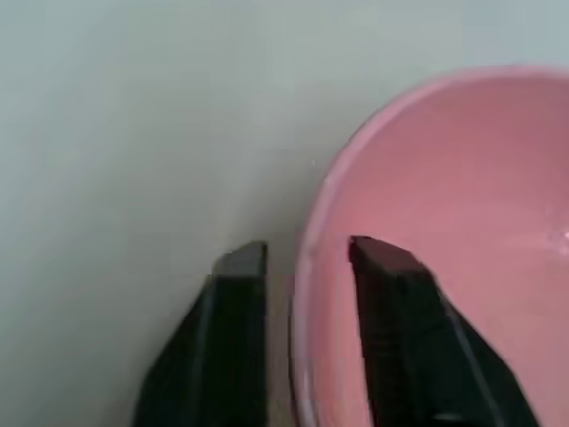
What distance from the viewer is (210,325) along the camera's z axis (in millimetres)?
69

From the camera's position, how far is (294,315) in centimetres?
7.9

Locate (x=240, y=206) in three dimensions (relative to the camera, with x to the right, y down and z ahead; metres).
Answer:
(-0.012, -0.002, 0.149)

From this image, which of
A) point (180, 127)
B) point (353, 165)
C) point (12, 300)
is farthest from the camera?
point (180, 127)

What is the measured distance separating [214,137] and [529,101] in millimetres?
88

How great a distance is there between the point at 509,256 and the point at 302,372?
89 mm

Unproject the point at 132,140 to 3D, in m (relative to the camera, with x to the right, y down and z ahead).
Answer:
(-0.045, -0.022, 0.154)

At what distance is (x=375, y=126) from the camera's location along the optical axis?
0.295ft

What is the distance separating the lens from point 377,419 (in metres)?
0.072

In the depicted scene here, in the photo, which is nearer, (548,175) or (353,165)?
(353,165)

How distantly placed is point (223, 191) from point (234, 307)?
8.2cm

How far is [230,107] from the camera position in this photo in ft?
0.545

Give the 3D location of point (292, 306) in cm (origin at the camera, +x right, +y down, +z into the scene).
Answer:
(0.1, 1.4, 8.0)

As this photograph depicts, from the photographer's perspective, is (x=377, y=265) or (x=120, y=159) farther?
(x=120, y=159)

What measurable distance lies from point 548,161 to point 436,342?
0.277 ft

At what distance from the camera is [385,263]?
0.082m

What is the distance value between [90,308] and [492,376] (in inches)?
3.82

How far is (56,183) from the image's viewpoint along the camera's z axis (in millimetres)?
143

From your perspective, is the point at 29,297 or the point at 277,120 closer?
the point at 29,297

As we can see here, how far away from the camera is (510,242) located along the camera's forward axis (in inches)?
5.57

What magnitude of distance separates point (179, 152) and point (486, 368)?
11.3cm

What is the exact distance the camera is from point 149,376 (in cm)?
6.5

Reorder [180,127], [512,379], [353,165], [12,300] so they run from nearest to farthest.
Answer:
[512,379] < [353,165] < [12,300] < [180,127]
